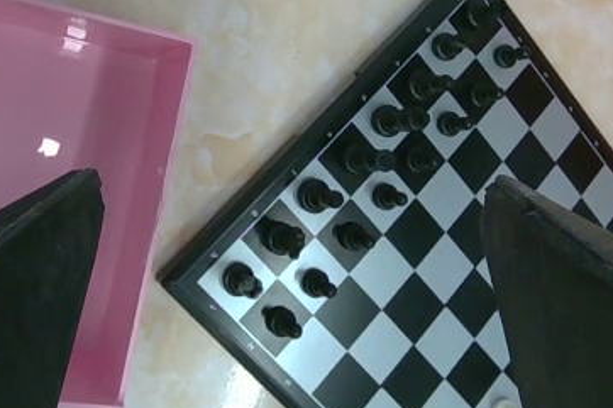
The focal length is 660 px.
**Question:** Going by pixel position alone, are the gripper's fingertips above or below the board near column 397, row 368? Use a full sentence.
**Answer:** The gripper's fingertips appear above the board near column 397, row 368 in the photo.

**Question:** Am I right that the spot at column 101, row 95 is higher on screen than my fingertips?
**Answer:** Yes.

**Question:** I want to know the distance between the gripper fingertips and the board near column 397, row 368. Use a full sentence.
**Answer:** The gap from the gripper tips to the board near column 397, row 368 is around 28.8 cm.

